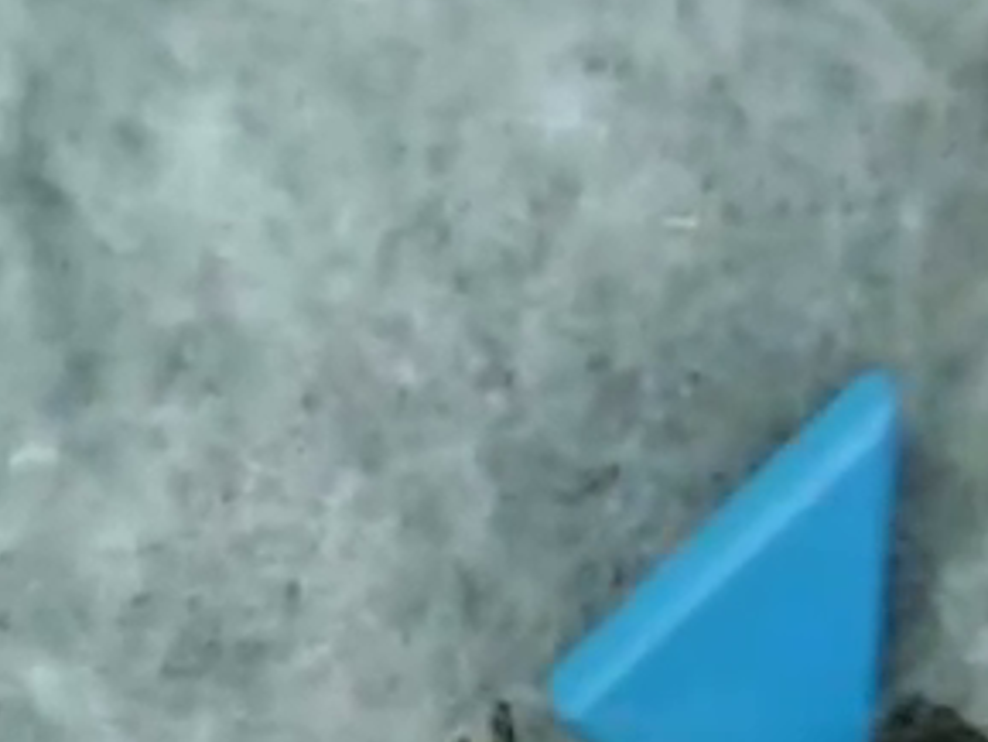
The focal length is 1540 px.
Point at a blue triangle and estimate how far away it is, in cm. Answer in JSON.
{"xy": [760, 651], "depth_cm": 11.5}
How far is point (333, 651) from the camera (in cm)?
12.0
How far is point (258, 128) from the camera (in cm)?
10.6
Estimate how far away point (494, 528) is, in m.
0.12
